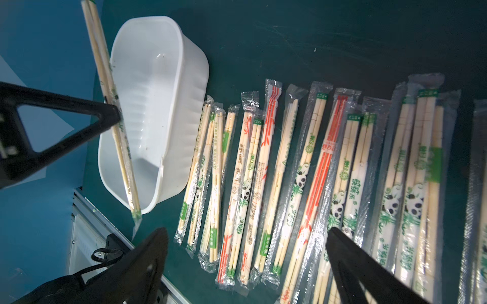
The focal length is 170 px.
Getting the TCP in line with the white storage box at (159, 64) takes 15.3 cm left and 7.1 cm up.
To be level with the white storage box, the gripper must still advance 27.2 cm.
